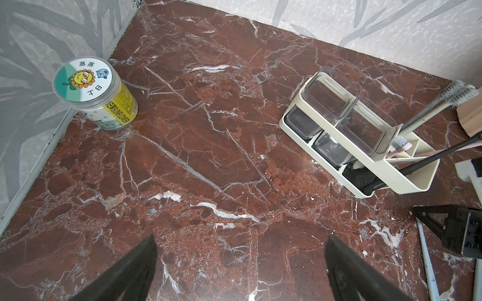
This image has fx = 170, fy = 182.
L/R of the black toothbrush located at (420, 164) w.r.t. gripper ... Right.
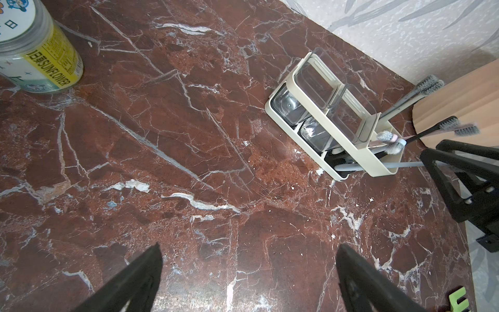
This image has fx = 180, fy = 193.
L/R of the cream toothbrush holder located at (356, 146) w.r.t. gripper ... Right.
